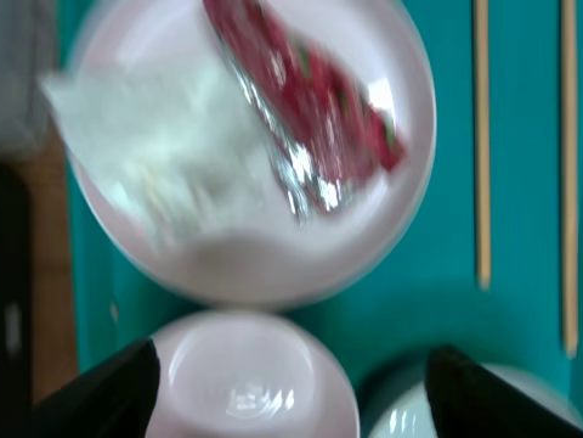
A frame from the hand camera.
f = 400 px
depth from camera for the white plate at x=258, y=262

0.219 metres

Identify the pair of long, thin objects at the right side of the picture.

They are a pair of light wooden chopsticks.

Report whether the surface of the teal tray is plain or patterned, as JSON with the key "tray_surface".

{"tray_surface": "plain"}

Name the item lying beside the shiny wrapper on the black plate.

The plate is white, not black, and the item beside the wrapper looks like a crumpled white napkin or piece of paper.

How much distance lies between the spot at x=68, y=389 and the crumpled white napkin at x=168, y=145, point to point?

0.156 metres

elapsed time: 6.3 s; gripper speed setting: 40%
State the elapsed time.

6.3 s

